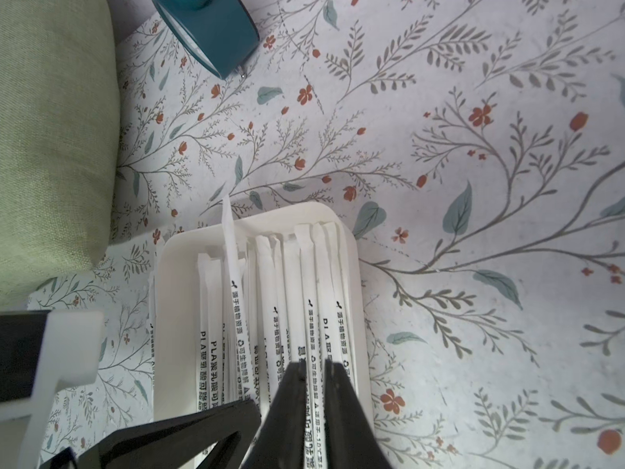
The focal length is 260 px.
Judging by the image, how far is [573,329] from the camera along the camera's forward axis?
13.7 centimetres

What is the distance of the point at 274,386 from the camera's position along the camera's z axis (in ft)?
0.689

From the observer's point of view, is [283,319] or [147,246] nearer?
[283,319]

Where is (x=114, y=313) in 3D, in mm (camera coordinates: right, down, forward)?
(-263, 97, 350)

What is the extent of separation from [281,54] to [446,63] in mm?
157

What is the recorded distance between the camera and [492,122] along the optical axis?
0.541 ft

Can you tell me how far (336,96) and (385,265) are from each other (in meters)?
0.139

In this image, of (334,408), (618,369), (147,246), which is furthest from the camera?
(147,246)

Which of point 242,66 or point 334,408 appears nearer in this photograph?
point 334,408

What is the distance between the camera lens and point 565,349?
0.451ft

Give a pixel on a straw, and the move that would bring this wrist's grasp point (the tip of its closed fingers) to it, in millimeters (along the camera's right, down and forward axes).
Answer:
(310,284), offset (-3, -12, 113)

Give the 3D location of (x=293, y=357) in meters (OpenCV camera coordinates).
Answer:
(-0.015, 0.090, 0.209)

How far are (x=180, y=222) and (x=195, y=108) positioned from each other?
0.426 feet

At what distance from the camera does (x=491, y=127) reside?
16.5 centimetres

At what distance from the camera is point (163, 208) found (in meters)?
0.324

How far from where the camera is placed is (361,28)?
8.59 inches

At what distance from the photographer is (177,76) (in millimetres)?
342

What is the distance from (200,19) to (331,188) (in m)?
0.174
